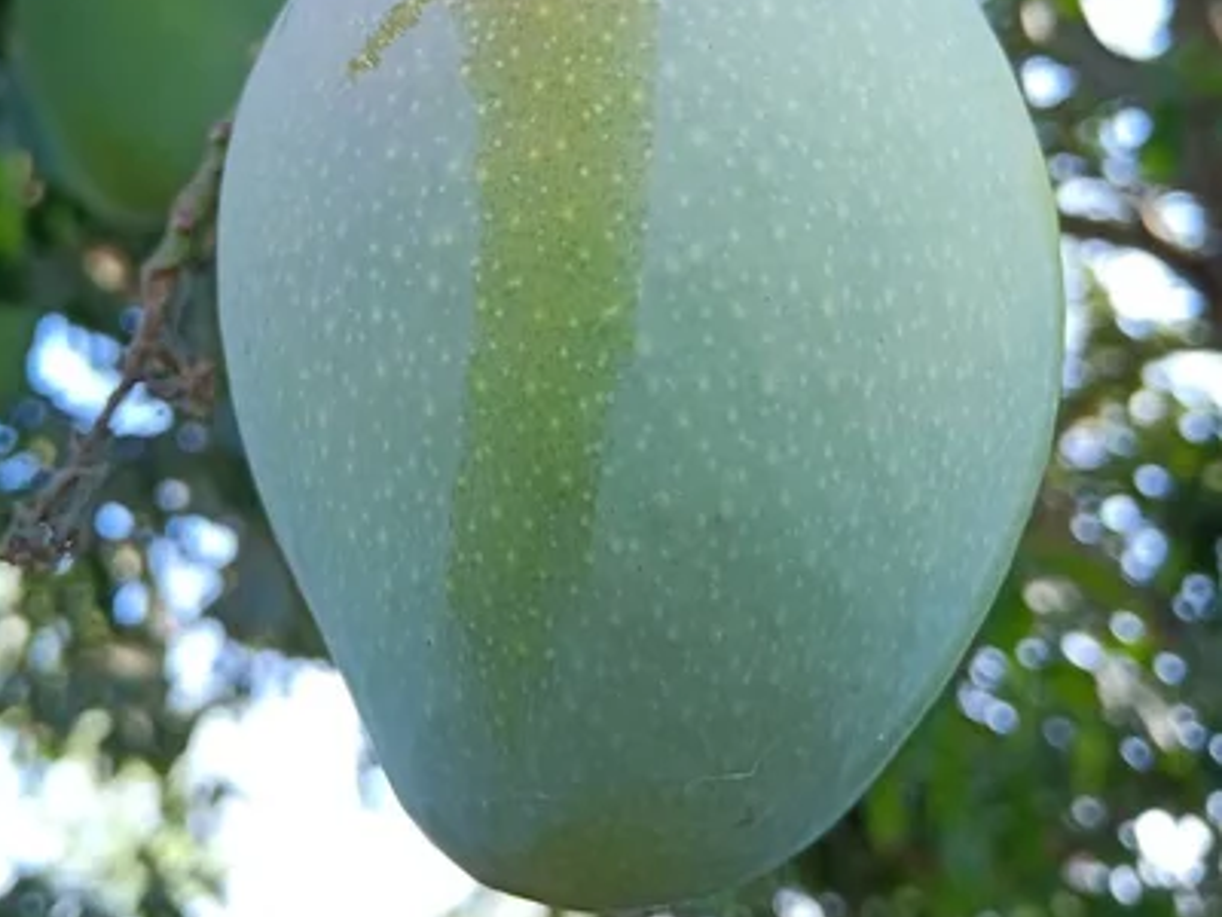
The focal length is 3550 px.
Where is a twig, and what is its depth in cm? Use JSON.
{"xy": [135, 371], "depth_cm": 36.5}
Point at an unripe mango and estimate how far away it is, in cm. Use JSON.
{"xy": [643, 331], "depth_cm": 33.2}
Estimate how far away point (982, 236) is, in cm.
34.7
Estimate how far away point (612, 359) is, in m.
0.331
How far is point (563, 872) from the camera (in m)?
0.343
